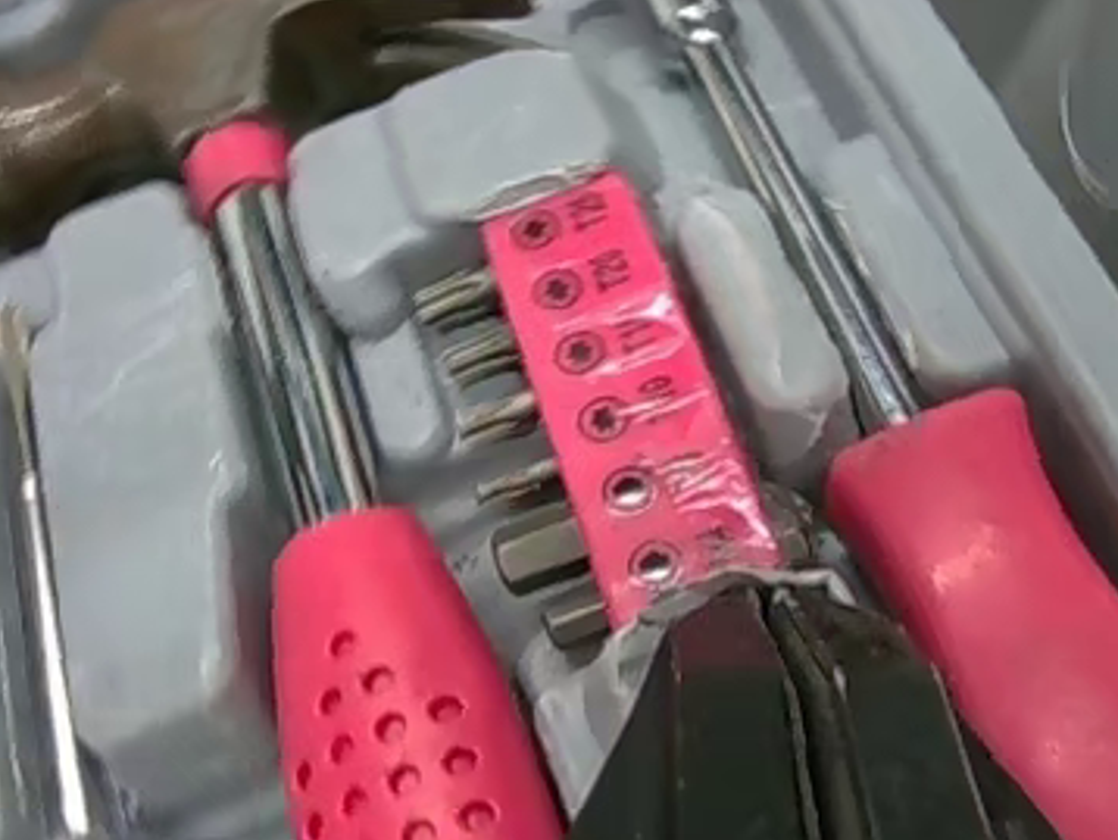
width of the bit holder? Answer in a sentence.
The width across the bit holder works out to 0.6 in.

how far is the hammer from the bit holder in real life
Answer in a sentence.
The 3D distance between the bit holder and the hammer comes to 1.4 in.

